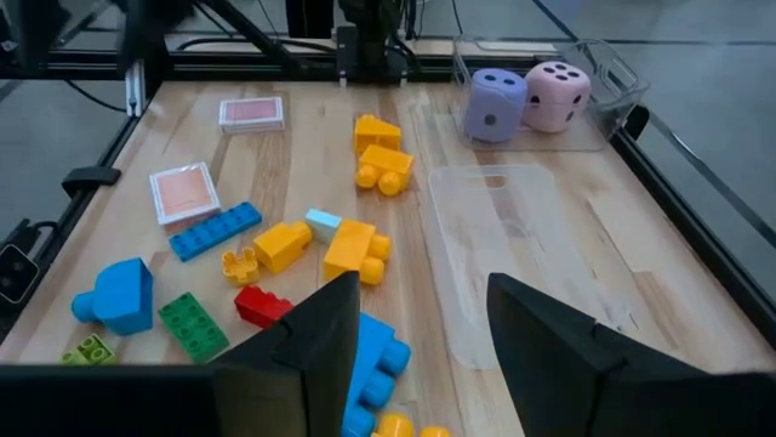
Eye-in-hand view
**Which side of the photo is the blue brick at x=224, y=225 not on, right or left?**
right

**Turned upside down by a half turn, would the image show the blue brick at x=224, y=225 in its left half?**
no

